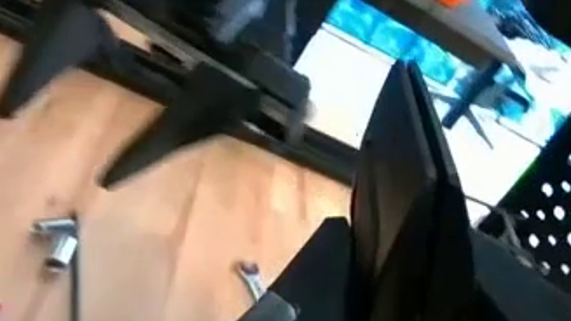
<question>i need the depth for pixel (x=109, y=309)
Tell me briefly.</question>
<answer>It's roughly 45.6 cm from the lens.</answer>
<question>Which has the larger distance to the camera, pixel (x=329, y=70) or pixel (x=252, y=53)? Tell me briefly.</question>
<answer>Pixel (x=329, y=70), it's more distant.</answer>
<question>Pixel (x=145, y=266) is how far from the camera? Tell me briefly.</question>
<answer>It's roughly 50.5 cm from the lens.</answer>
<question>Which of the two, pixel (x=149, y=63) or pixel (x=297, y=116), is further from the camera? Tell me briefly.</question>
<answer>It would be pixel (x=149, y=63).</answer>
<question>What depth would a depth sensor at the camera report for pixel (x=227, y=98)? Tell me briefly.</question>
<answer>Roughly 27.8 cm.</answer>
<question>Please estimate how far pixel (x=227, y=98) lies from pixel (x=329, y=70). Tell me briefly.</question>
<answer>Straight line: 81.3 cm.</answer>
<question>Give an estimate of the distance between pixel (x=145, y=266) and pixel (x=252, y=53). Tell me briefly.</question>
<answer>It comes to 28.4 cm.</answer>
